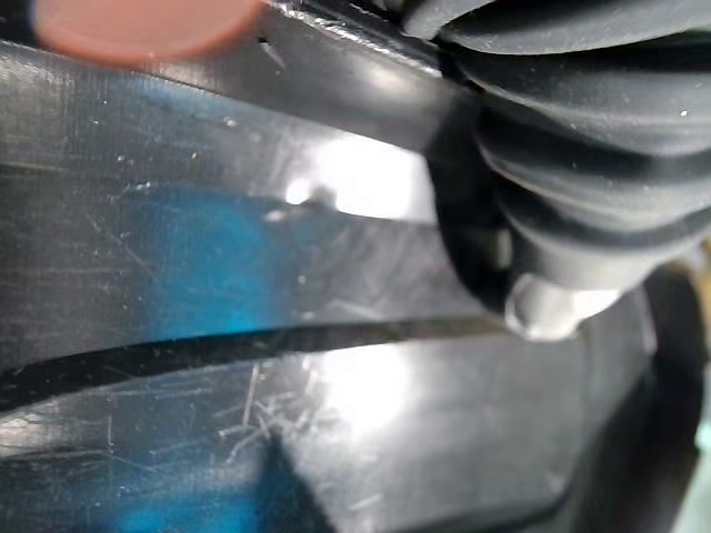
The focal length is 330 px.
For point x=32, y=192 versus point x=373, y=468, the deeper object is point x=373, y=468.
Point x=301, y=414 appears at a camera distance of 7.4 centimeters.
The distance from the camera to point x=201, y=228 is 6.0 centimeters.
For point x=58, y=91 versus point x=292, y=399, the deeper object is point x=292, y=399.
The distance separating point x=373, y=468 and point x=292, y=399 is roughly 3.1 centimeters.
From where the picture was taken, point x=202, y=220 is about 6.0 centimeters away.
